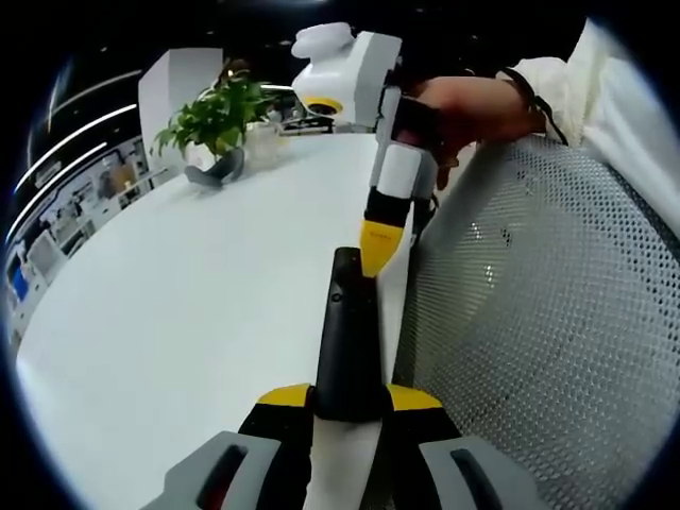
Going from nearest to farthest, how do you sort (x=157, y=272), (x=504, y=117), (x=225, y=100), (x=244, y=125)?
(x=504, y=117) < (x=157, y=272) < (x=225, y=100) < (x=244, y=125)

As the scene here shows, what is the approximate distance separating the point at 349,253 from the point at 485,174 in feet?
0.44

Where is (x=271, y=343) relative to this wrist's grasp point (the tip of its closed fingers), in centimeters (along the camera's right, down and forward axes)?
(-5.6, 0.3, 2.9)

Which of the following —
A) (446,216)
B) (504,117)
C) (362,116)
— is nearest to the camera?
(504,117)

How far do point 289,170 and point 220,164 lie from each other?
21.5 centimetres

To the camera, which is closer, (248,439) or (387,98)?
(248,439)

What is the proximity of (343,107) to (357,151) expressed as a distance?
1.994ft

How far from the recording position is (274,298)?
0.619 ft

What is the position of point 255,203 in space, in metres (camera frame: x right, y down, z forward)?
(-0.168, -0.120, 0.357)

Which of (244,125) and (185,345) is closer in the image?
(185,345)

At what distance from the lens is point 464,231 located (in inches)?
6.21

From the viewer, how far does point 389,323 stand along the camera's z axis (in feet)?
0.52

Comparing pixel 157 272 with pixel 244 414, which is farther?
pixel 157 272

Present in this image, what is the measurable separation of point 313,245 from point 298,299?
3.15 inches

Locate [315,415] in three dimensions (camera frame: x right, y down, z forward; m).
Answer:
(-0.021, 0.085, 0.112)

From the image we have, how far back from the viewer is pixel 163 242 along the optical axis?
0.923 feet

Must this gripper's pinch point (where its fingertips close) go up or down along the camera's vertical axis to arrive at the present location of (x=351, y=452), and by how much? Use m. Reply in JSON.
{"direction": "down", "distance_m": 0.049}

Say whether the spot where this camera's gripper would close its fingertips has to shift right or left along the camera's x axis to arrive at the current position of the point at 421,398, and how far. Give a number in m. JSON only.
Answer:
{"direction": "right", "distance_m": 0.034}

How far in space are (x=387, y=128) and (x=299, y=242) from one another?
173mm

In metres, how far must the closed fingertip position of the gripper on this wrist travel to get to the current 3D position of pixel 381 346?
0.03

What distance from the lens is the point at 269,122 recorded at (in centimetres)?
49.7

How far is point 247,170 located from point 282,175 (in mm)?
163

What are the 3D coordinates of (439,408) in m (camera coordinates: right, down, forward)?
(0.037, 0.057, 0.076)

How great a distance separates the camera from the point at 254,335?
0.16m

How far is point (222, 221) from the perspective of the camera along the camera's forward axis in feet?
1.03

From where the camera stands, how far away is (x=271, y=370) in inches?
5.36

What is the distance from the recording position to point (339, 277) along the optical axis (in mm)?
174
